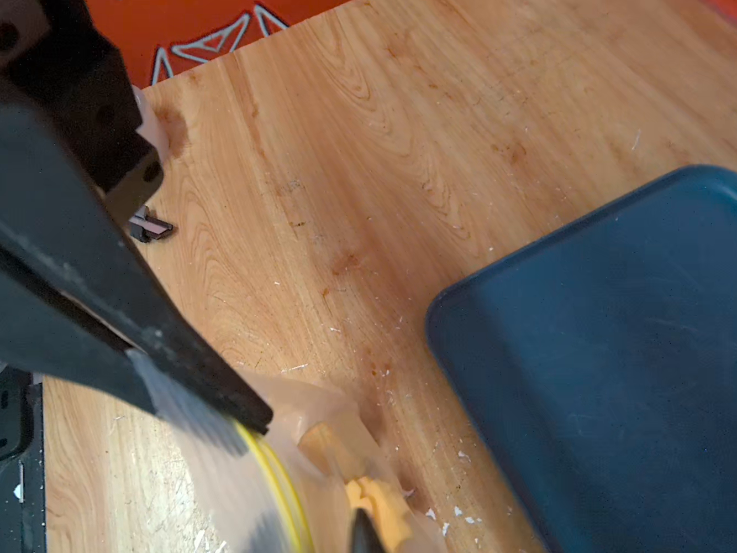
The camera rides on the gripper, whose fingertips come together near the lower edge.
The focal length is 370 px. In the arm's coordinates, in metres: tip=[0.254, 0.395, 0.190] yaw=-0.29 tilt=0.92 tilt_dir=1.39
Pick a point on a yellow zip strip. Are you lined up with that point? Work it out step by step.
Yellow zip strip: pixel (288, 513)
Going straight down, the gripper lands at: (317, 531)
Error right in the image ≈ -0.006 m
Error up in the image ≈ 0.005 m
Image right, in the arm's axes = (cos(yaw), sin(yaw)) = (cos(-0.29), sin(-0.29)) = (0.958, -0.286)
Image up, in the arm's axes = (-sin(yaw), cos(yaw)) = (0.286, 0.958)
Move = error right × image right + error up × image up = -0.006 × (0.958, -0.286) + 0.005 × (0.286, 0.958) = (-0.004, 0.007) m
Goal = tip + move = (0.254, 0.395) + (-0.004, 0.007) = (0.250, 0.402) m
Distance to move = √((-0.004)² + 0.007²) = 0.008 m
Lined up (within 0.02 m)? 0.008 < 0.02, so yes
